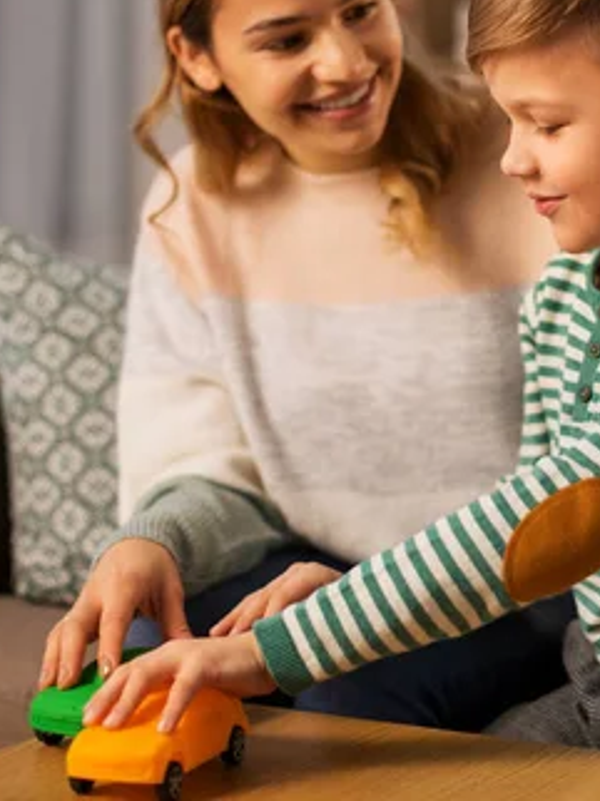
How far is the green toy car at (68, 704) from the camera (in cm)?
128.2
